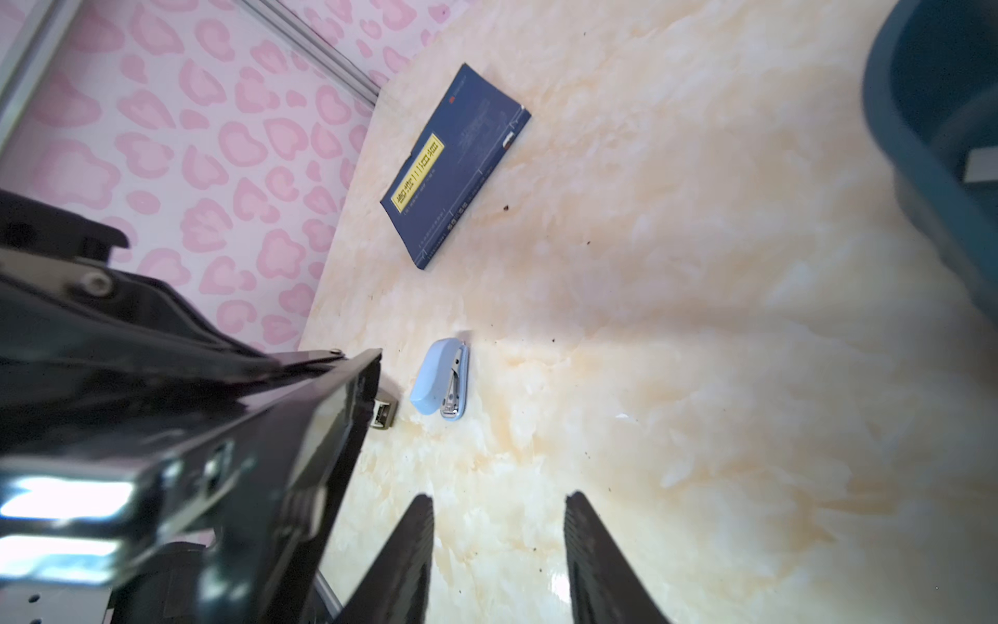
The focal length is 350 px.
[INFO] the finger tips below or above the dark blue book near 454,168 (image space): below
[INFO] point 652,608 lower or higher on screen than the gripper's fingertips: lower
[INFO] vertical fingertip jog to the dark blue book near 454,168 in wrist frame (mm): 48 up
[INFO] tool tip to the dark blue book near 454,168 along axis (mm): 345
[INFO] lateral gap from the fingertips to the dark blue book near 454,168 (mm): 41 left
